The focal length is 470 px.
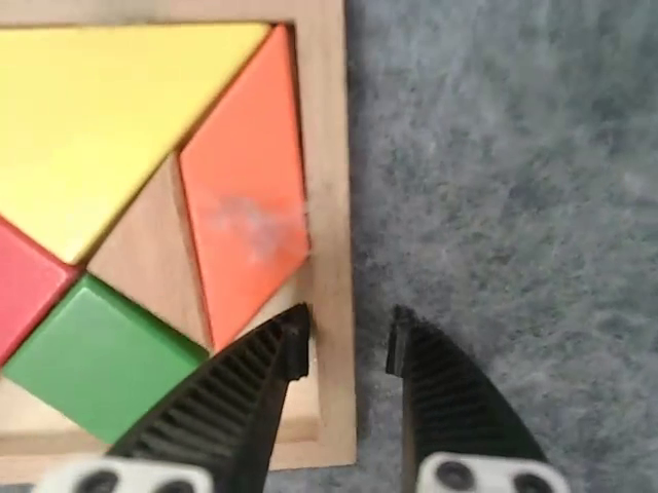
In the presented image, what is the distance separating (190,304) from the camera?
12.0 centimetres

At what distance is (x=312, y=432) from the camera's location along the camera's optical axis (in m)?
0.127

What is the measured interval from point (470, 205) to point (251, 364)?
0.210 ft

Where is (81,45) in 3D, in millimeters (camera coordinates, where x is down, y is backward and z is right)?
(-42, -100, -52)

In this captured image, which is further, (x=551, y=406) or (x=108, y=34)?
(x=551, y=406)

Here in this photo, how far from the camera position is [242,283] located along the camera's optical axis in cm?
11.7

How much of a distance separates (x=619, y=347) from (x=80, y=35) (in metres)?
0.152

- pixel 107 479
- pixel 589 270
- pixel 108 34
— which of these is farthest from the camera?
pixel 589 270

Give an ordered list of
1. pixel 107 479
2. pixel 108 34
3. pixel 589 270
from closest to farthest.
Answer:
pixel 107 479 → pixel 108 34 → pixel 589 270

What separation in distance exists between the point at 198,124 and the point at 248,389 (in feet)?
0.195

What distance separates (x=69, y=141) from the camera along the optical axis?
0.106 m

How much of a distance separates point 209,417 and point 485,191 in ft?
0.263

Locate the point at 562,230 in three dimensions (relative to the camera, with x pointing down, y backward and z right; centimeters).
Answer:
(-0.3, -11.7, 5.9)

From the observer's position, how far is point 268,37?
10.1 centimetres

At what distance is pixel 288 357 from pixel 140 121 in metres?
0.064

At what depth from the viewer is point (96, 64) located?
101mm

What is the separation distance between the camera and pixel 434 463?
7.4 centimetres

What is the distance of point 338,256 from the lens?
0.113 meters

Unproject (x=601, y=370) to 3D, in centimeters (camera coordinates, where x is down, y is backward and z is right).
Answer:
(3.5, -12.8, 7.6)

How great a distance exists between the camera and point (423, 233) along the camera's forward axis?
11.7 centimetres

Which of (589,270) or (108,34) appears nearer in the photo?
(108,34)

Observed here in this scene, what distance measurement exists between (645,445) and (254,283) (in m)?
0.124
